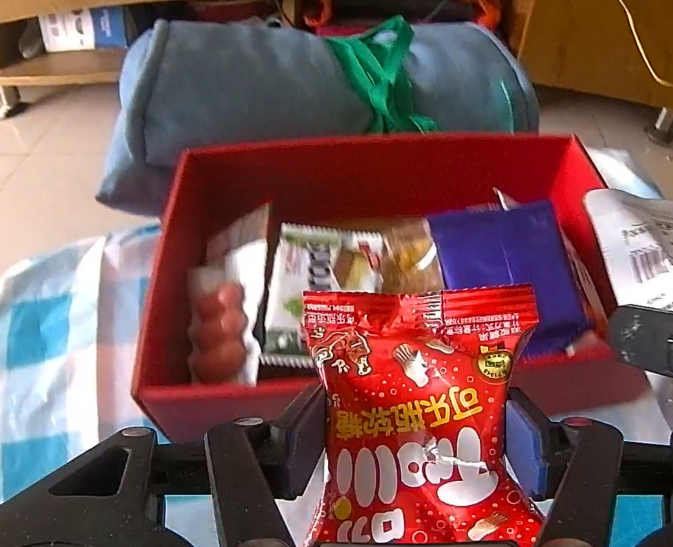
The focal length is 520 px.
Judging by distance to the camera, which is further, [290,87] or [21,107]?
[21,107]

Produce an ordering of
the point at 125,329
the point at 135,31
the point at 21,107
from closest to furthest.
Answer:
the point at 125,329 < the point at 135,31 < the point at 21,107

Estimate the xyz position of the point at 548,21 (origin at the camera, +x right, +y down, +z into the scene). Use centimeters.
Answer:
(33.1, -41.5, 72.3)

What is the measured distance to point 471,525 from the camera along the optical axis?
0.403 feet

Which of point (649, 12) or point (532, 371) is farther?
point (649, 12)

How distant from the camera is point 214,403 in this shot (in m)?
0.226

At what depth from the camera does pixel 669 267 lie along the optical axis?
141mm

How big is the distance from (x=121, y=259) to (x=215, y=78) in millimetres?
148

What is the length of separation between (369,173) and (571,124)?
0.793m

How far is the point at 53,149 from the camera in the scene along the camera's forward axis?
3.002 feet

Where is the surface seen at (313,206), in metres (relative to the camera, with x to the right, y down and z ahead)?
(-0.017, -0.047, 0.367)

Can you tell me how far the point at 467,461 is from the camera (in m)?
0.130

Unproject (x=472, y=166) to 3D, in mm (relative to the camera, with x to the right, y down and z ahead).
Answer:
(93, -75, 348)

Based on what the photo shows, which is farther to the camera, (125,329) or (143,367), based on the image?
(125,329)

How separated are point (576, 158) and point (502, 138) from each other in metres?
0.056

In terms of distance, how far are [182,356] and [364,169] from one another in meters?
0.171

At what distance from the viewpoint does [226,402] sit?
225 millimetres

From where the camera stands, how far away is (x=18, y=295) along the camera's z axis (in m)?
0.340

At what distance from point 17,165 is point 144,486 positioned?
1.052 meters

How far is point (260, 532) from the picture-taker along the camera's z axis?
67 mm

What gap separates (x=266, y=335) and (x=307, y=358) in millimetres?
24

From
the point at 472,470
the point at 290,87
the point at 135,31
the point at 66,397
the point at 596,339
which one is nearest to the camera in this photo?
the point at 472,470

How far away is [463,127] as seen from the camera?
41.2 cm
